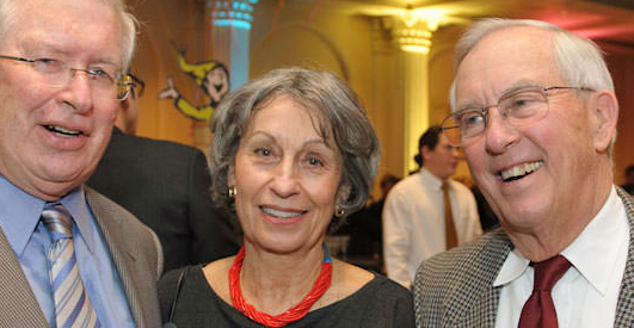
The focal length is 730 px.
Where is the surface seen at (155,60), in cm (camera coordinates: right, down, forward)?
(-214, -138, 957)

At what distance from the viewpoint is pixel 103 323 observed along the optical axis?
5.05 feet

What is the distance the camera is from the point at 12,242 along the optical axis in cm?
139

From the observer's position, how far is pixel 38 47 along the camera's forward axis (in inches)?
53.6

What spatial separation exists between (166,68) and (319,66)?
7.99 metres

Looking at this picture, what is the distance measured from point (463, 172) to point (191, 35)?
5.95 meters

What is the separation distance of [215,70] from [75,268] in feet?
9.39

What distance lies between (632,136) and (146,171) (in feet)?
50.7

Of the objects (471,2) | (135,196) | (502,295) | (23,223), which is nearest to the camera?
(23,223)

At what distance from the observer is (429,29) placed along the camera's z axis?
37.7ft

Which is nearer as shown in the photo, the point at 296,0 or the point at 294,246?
the point at 294,246

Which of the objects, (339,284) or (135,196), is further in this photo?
(135,196)

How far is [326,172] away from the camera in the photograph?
182 cm

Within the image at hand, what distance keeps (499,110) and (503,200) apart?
0.65 feet

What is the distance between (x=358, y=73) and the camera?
11912 mm

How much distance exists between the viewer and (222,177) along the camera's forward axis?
2.01 m

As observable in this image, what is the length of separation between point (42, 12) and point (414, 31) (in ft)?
34.0

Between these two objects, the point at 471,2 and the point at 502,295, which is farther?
the point at 471,2

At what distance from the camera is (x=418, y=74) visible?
459 inches

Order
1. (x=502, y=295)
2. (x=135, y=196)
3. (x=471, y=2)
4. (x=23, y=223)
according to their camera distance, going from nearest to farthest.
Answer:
(x=23, y=223)
(x=502, y=295)
(x=135, y=196)
(x=471, y=2)

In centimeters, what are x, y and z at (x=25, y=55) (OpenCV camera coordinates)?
(-55, -21, 136)

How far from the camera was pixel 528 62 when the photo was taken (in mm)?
1594

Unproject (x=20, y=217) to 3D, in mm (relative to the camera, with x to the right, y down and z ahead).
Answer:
(-582, 106, 1415)
